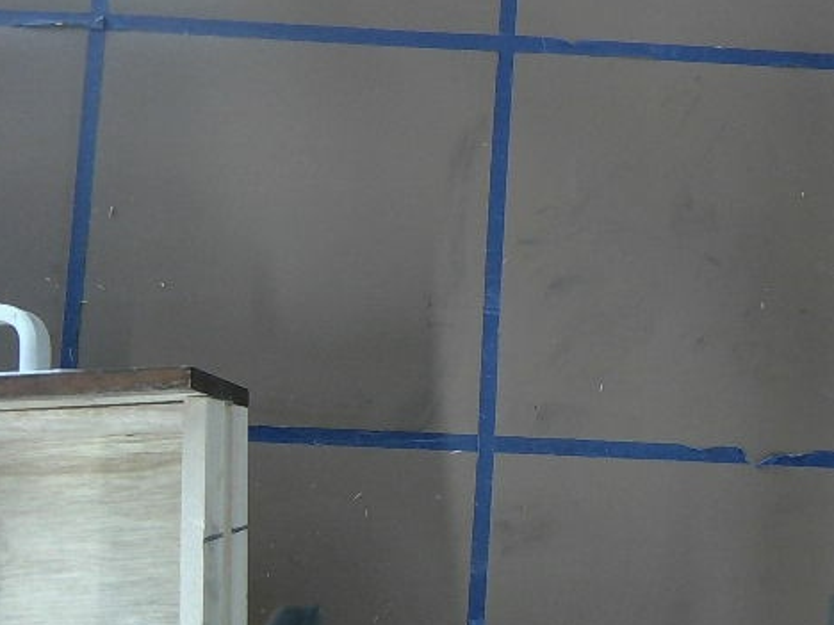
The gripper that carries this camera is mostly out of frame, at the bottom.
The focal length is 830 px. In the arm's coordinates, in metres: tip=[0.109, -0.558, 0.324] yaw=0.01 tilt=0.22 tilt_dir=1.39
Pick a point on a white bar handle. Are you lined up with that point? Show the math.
White bar handle: at (34, 348)
Going straight down, the gripper lands at: (513, 483)
Error right in the image ≈ -0.204 m
Error up in the image ≈ 0.072 m
Image right, in the arm's axes = (cos(yaw), sin(yaw)) = (cos(0.01), sin(0.01)) = (1.000, 0.010)
Image up, in the arm's axes = (-sin(yaw), cos(yaw)) = (-0.010, 1.000)
Move = error right × image right + error up × image up = -0.204 × (1.000, 0.010) + 0.072 × (-0.010, 1.000) = (-0.205, 0.070) m
Goal = tip + move = (0.109, -0.558) + (-0.205, 0.070) = (-0.096, -0.488) m
Length of the move = √((-0.205)² + 0.070²) = 0.217 m
Lined up (within 0.02 m)? 0.217 ≥ 0.02, so no
